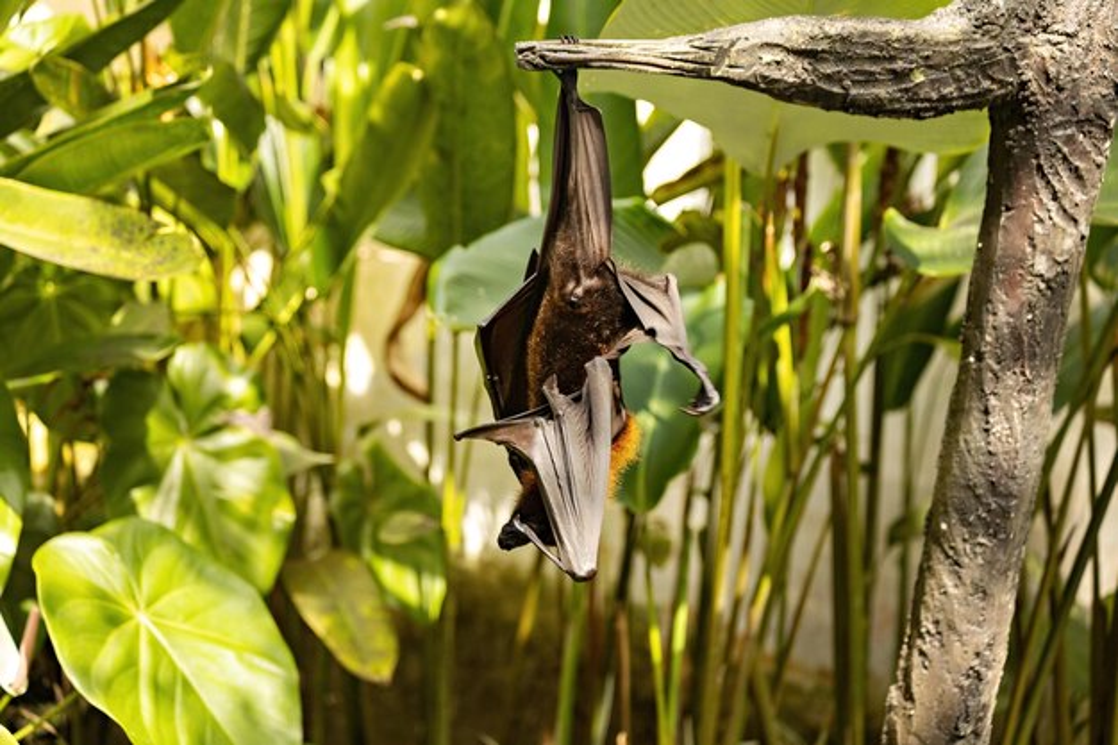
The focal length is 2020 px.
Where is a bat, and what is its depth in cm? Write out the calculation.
Position in the image: (574, 356)
Opposite edges: (559, 567), (574, 74)
Span in the image = √((574 − 559)² + (567 − 74)²) = 493 px
Actual span ≈ 31.5 cm
Distance from the camera = focal length × actual span / span in the image = 2020 × 31.5 / 493 = 129.1 cm
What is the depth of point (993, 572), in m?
1.31
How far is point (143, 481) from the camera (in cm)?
205.8
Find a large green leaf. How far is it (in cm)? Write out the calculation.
Position in the image: (215, 467)
Opposite edges: (175, 351), (259, 588)
Span in the image = √((259 − 175)² + (588 − 351)²) = 251 px
Actual span ≈ 25.8 cm
Distance from the camera = focal length × actual span / span in the image = 2020 × 25.8 / 251 = 207.6 cm
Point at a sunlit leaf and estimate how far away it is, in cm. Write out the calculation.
Position in the image: (509, 259)
Opposite edges: (429, 293), (670, 224)
Span in the image = √((670 − 429)² + (293 − 224)²) = 251 px
Actual span ≈ 22.8 cm
Distance from the camera = focal length × actual span / span in the image = 2020 × 22.8 / 251 = 183.5 cm
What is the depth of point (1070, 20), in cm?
126.2
